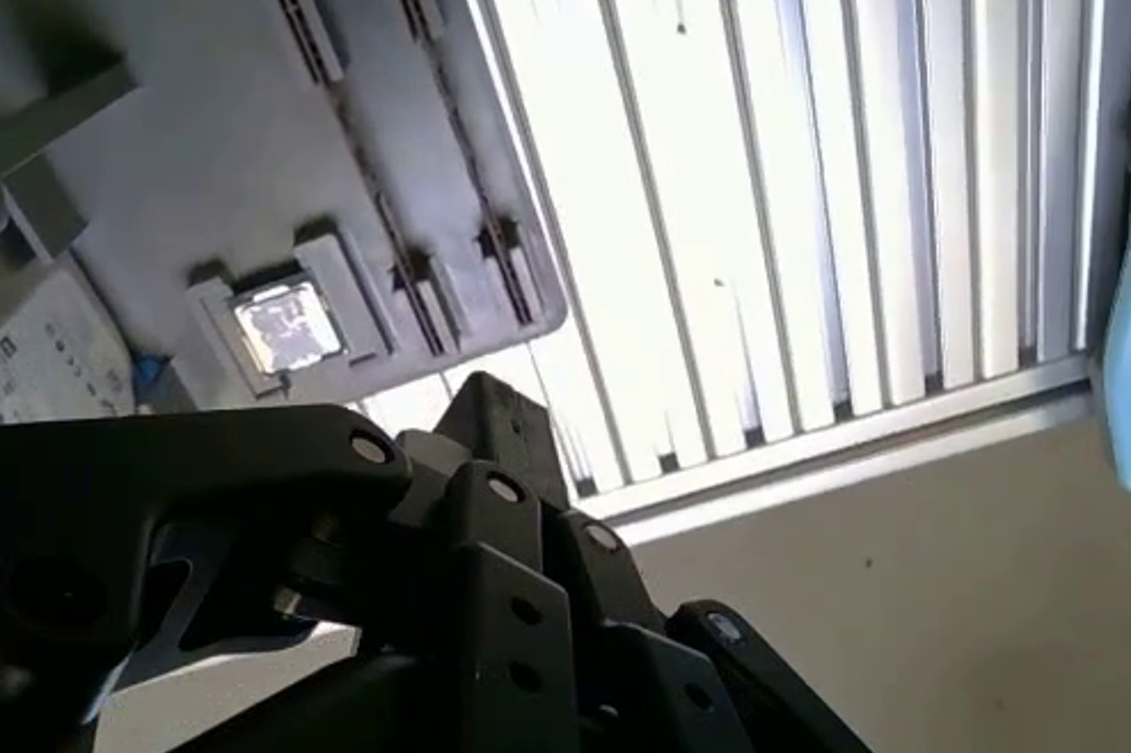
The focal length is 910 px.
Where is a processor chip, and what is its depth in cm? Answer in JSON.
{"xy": [287, 328], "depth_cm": 35.4}
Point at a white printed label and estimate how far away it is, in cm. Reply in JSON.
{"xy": [58, 362], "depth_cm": 31.4}
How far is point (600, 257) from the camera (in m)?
0.360
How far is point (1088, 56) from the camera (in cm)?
32.2
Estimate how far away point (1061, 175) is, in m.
0.346
